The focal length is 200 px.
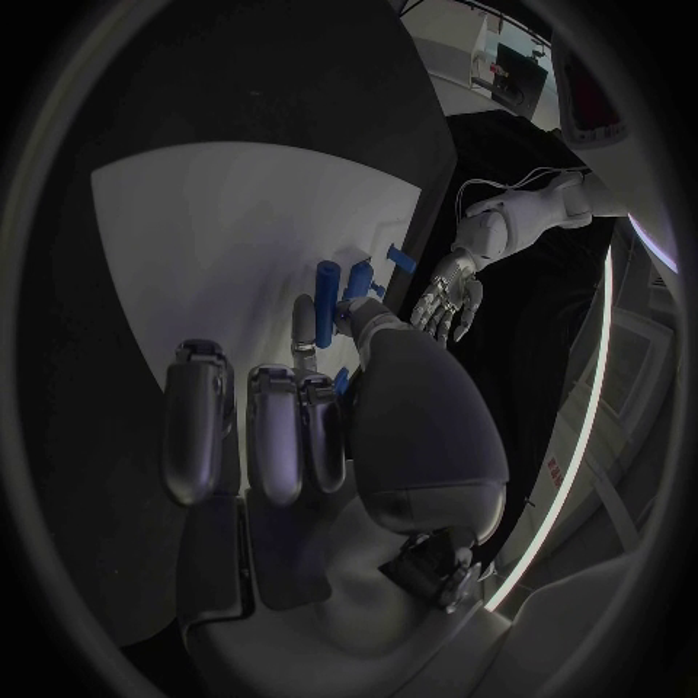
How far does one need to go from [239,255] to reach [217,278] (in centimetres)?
1.4

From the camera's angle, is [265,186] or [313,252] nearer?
[265,186]

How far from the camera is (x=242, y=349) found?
4.69 inches

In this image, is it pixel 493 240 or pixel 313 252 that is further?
pixel 493 240

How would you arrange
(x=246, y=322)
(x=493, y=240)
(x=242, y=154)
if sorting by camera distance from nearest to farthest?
(x=242, y=154) < (x=246, y=322) < (x=493, y=240)

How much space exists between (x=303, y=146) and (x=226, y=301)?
0.079 meters

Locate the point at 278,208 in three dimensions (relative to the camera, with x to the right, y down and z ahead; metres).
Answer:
(-0.035, -0.060, 0.092)

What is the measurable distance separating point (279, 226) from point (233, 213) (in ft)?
0.101

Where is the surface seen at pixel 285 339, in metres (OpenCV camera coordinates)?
(-0.048, -0.006, 0.159)

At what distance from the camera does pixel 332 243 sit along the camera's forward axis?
0.490 ft

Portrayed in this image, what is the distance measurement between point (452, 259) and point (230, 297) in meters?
0.408

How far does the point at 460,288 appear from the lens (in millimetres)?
361

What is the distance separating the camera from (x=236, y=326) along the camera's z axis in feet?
0.348

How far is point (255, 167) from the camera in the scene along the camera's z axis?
0.069m

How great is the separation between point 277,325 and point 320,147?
0.100m

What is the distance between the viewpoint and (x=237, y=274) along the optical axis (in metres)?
0.090

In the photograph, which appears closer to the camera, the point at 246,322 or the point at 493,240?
the point at 246,322

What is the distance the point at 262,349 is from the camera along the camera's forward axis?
0.138 metres

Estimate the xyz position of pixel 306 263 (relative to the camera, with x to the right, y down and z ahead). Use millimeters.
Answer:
(-27, -49, 135)

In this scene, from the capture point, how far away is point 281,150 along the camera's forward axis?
0.075m

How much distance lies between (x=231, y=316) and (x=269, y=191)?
5.7 centimetres

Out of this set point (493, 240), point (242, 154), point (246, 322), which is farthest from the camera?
point (493, 240)

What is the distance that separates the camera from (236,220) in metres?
0.075
